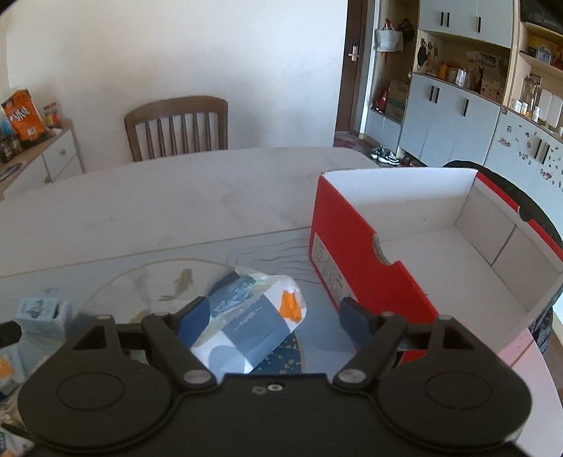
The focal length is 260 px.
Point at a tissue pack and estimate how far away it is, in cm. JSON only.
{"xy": [246, 316], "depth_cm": 19.2}
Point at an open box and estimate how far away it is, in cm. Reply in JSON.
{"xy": [355, 253], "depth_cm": 20.4}
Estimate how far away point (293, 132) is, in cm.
121.8
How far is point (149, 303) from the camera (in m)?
0.249
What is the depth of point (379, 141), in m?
2.649
